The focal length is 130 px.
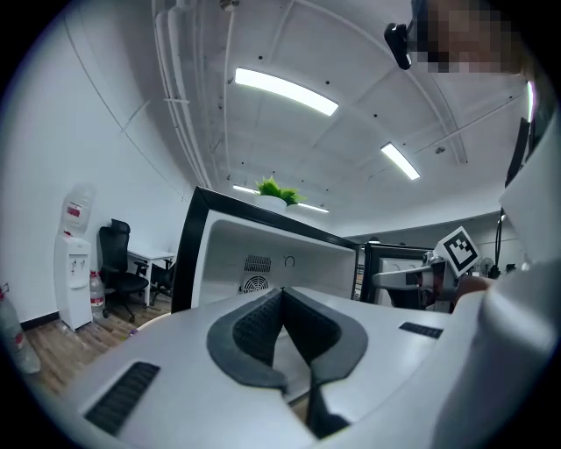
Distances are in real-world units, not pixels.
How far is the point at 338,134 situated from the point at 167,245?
14.929 feet

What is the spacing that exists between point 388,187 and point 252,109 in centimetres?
414.2

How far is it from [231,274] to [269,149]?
335.9 cm

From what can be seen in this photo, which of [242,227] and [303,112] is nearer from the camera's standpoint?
[242,227]

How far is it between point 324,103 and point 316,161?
2106mm

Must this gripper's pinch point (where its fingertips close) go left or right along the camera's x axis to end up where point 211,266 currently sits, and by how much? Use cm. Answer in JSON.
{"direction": "left", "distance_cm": 18.0}

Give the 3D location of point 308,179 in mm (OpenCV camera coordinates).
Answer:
(880, -1395, 3961)

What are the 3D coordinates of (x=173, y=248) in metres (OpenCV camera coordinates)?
(-2.730, 0.633, 2.818)

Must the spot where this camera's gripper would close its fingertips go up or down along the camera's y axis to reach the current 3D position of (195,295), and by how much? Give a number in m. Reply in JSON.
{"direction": "down", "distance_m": 0.025}

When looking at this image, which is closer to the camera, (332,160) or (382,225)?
(332,160)

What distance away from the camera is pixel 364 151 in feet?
8.202

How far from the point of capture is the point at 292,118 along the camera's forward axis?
2.148m

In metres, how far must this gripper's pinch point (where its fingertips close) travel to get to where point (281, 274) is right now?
0.338

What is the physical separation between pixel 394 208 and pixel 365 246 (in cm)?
462.3

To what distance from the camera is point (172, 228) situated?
2.658 m

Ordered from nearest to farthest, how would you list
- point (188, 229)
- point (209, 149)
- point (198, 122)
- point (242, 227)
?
point (188, 229), point (242, 227), point (198, 122), point (209, 149)

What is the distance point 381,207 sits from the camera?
12.111 ft

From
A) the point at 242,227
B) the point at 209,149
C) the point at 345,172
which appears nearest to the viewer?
the point at 242,227

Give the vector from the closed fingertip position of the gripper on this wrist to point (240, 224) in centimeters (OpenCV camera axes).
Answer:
(-5.8, -5.3, 5.0)

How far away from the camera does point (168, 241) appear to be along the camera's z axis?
8.462ft

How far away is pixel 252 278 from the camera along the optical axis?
0.363 meters

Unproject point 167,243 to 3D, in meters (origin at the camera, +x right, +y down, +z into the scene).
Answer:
(-2.666, 0.460, 2.552)

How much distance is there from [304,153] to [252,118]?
56.88 inches

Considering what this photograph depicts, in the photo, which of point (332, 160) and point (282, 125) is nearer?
point (282, 125)

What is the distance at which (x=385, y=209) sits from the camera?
363.5cm

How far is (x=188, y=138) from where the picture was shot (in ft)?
5.733

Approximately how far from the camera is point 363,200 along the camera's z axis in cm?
397.7
